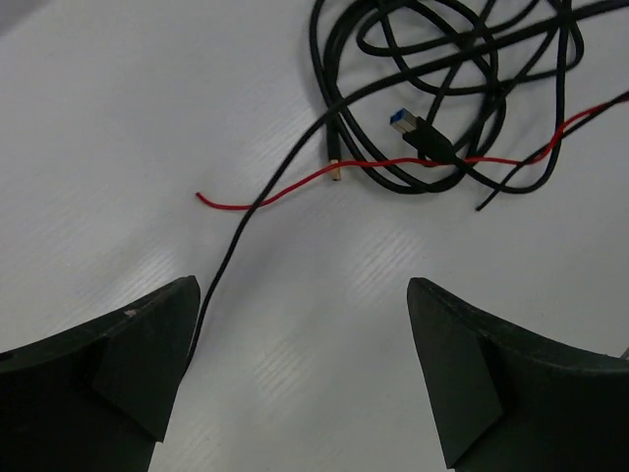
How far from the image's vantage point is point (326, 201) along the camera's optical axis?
252mm

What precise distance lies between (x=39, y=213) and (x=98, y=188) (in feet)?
0.113

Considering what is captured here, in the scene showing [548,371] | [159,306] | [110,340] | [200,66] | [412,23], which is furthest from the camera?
[412,23]

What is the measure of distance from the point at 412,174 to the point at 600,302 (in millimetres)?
188

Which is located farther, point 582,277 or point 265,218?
point 582,277

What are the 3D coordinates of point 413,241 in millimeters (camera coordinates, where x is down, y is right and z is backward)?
(0, 66, -265)

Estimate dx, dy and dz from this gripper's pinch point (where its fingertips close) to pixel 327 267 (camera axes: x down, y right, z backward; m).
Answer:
(0.001, 0.013, -0.103)

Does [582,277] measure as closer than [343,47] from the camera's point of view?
No

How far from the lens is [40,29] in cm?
21.4

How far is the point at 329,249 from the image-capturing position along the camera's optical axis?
9.94 inches

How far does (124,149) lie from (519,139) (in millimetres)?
271

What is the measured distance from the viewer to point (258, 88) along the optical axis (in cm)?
24.1

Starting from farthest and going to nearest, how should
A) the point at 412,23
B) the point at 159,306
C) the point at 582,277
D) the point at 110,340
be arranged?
the point at 582,277, the point at 412,23, the point at 159,306, the point at 110,340

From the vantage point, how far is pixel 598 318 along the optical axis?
11.85 inches

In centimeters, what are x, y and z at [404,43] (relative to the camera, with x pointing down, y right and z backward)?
(-13.6, 6.0, -26.2)

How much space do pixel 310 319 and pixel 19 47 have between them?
229mm

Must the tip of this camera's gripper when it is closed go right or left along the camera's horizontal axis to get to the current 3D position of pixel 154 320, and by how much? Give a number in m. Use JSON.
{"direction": "left", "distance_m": 0.042}

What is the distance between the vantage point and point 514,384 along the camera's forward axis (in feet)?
0.234

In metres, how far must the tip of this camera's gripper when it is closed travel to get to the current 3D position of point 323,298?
0.105

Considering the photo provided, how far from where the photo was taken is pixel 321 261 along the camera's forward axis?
251 millimetres

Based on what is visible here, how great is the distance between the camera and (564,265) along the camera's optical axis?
0.293 meters

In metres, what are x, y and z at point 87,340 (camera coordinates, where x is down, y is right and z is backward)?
(0.022, -0.051, -0.085)

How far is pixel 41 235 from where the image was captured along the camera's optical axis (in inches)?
8.51

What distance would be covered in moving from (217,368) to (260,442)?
5.7cm

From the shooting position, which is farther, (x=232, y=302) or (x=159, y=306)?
(x=232, y=302)

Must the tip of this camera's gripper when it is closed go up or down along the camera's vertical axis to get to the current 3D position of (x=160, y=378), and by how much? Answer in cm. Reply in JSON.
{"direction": "down", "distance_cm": 2.5}

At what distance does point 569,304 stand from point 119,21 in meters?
0.366
